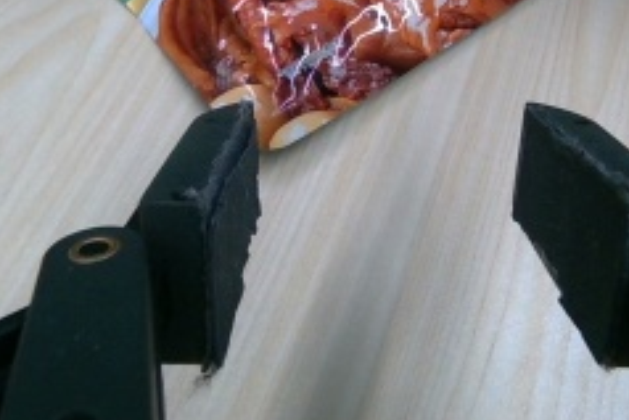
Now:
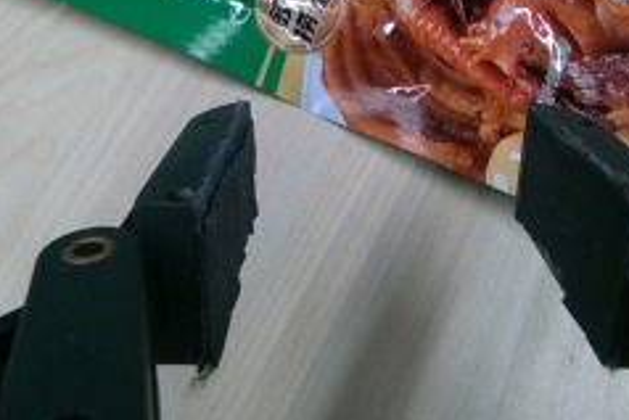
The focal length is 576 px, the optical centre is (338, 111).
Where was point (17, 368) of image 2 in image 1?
on the gripper
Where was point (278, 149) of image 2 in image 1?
hidden
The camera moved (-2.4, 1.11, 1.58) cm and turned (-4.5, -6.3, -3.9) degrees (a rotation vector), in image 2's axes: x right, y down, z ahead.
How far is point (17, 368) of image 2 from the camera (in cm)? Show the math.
Match in image 1: it moves with the camera, so can't triangulate
Depth by eye ≈ 5.0 cm
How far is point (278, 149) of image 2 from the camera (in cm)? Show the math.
Match in image 1: hidden, so can't triangulate
Depth by eye ≈ 14.9 cm
